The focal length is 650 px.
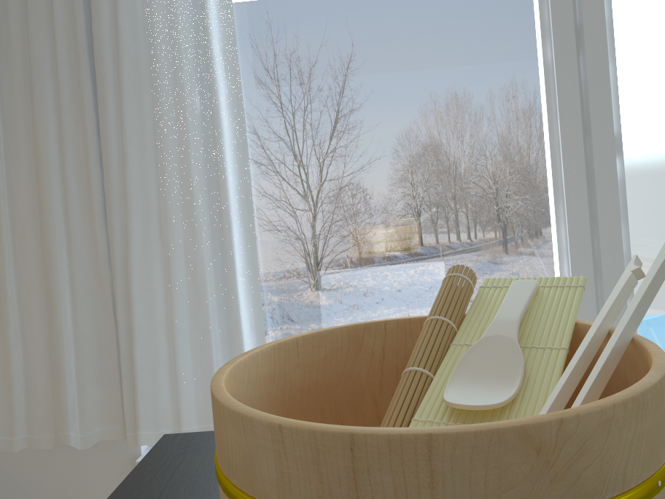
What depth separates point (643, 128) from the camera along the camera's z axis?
185 centimetres

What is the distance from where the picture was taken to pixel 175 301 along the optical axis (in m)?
1.76

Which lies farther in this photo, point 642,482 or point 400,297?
point 400,297

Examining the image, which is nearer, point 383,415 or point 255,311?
point 383,415

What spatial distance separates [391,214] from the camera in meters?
1.92

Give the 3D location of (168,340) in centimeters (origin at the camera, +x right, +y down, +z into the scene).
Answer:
(-44, 25, 178)

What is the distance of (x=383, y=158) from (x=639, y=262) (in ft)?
4.18

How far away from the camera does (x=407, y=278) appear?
193cm

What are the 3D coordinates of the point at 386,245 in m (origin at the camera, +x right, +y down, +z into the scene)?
(0.16, -0.01, 1.93)

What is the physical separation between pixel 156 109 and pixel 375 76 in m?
0.64

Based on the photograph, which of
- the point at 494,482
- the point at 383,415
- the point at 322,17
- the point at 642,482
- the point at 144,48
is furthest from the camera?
the point at 322,17

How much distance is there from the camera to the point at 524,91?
187 centimetres

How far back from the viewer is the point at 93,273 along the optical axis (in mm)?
1816

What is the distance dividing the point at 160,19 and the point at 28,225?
68cm

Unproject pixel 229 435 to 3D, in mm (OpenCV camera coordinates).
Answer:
(-74, 133, 472)

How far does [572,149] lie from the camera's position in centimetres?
184

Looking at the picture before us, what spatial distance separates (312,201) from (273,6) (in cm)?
59

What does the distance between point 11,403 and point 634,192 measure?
6.15ft

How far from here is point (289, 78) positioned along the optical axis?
191 centimetres

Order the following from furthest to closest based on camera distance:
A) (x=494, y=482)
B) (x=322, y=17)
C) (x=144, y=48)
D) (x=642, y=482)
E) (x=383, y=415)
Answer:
(x=322, y=17)
(x=144, y=48)
(x=383, y=415)
(x=642, y=482)
(x=494, y=482)

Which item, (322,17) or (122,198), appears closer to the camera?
(122,198)

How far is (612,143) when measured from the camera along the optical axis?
6.00 ft

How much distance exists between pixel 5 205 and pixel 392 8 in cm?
124
